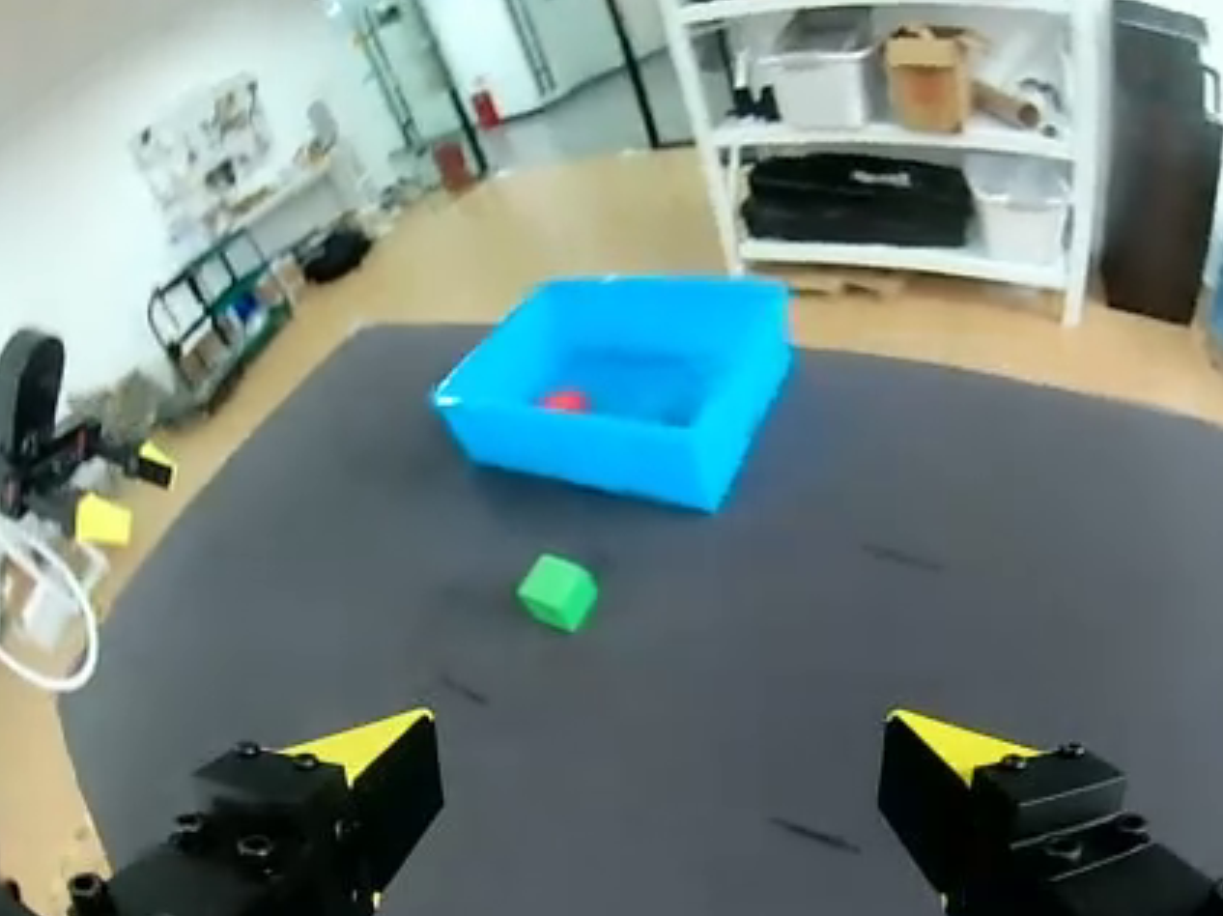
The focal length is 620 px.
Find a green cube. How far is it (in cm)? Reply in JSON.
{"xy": [554, 589], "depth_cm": 34.4}
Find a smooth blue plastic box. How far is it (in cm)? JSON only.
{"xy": [676, 363], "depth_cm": 50.2}
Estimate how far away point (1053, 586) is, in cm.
29.8
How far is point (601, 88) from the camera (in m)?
3.210
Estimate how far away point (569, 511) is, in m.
0.423
